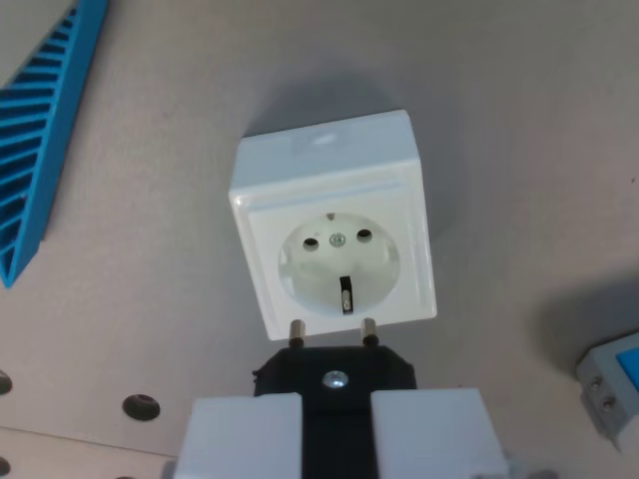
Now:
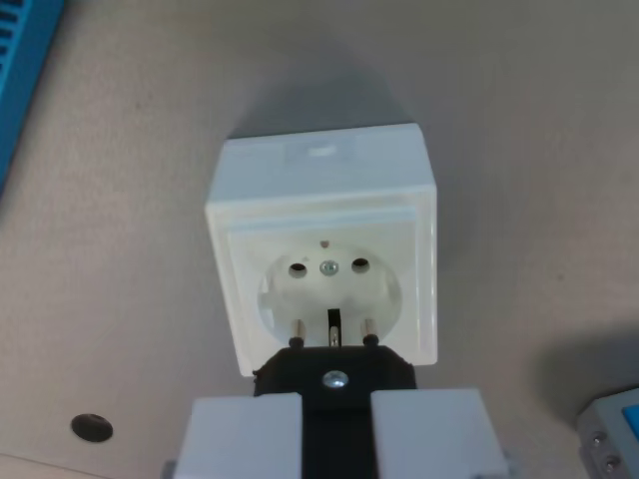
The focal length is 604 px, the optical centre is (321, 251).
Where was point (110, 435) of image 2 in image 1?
[158, 413]
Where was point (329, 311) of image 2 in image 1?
[341, 279]
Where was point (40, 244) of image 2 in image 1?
[88, 243]
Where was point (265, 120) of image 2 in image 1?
[273, 118]
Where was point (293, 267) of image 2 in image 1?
[306, 242]
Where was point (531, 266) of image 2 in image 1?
[519, 230]
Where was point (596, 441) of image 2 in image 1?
[594, 386]
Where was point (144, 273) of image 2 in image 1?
[179, 262]
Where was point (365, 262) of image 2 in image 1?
[369, 233]
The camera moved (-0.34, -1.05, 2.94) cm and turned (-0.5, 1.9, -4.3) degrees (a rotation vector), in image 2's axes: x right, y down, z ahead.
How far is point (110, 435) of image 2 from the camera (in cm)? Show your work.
Match in image 1: (158, 413)
Lens distortion: small
Without the rotation = (158, 413) rotated by (0.5, -1.9, 4.3) degrees = (125, 395)
Parallax in y = 395 - 435 = -40 px
Pixels from centre = 395 - 251 = 144 px
Depth = (focal length × move down - pixels from centre × move ahead) / parallax = (604 × (-1.05) - 144 × 2.94) / (-40) = (-634.2 - 423.36) / (-40) = -1057.56 / (-40) = 26.4 cm
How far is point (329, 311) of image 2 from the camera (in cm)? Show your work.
Match in image 1: (341, 279)
Lens distortion: small
Without the rotation = (341, 279) rotated by (0.5, -1.9, 4.3) degrees = (319, 274)
Parallax in y = 274 - 311 = -37 px
Pixels from centre = 274 - 251 = 23 px
Depth = (focal length × move down - pixels from centre × move ahead) / parallax = (604 × (-1.05) - 23 × 2.94) / (-37) = (-634.2 - 67.62) / (-37) = -701.82 / (-37) = 19.0 cm
